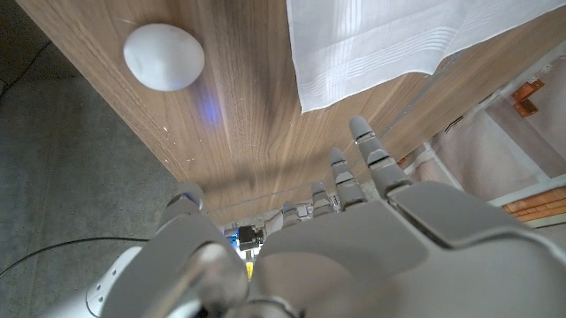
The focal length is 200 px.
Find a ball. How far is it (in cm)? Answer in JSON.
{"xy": [164, 55], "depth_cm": 14.5}
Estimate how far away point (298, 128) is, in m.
0.350
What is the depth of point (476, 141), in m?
0.530
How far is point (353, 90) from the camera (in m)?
0.299
